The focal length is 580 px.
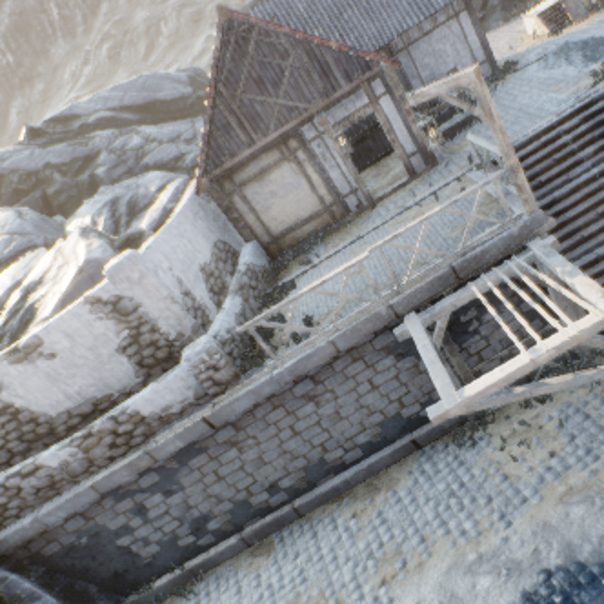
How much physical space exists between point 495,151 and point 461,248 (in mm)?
2172

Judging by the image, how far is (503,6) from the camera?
2767 cm

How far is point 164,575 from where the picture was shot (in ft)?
45.7

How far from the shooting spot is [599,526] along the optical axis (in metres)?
8.57

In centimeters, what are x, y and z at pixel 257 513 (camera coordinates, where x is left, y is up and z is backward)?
(95, -489, -1338)

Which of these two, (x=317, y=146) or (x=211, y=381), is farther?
(x=317, y=146)

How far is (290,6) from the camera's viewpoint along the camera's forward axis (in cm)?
2090

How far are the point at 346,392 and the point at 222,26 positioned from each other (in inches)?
350

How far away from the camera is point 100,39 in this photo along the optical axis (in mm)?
86264

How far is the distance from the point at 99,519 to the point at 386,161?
45.1 feet

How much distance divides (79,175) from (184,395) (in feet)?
74.4

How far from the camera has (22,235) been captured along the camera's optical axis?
2508cm

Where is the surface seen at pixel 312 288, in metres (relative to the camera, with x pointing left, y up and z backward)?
(-0.27, 0.23, -11.49)

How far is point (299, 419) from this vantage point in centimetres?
1270

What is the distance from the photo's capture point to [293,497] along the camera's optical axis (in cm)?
1322

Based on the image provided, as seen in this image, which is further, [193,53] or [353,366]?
[193,53]

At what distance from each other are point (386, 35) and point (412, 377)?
12.6m

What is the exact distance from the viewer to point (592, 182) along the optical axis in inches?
527

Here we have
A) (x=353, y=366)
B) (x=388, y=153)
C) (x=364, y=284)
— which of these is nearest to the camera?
(x=353, y=366)

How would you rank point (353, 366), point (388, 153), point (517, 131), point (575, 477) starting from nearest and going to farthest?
point (575, 477)
point (353, 366)
point (517, 131)
point (388, 153)

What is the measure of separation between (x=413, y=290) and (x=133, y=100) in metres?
28.1

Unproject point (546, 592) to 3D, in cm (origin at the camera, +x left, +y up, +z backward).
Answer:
(-382, -455, -828)

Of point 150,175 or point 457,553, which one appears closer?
point 457,553
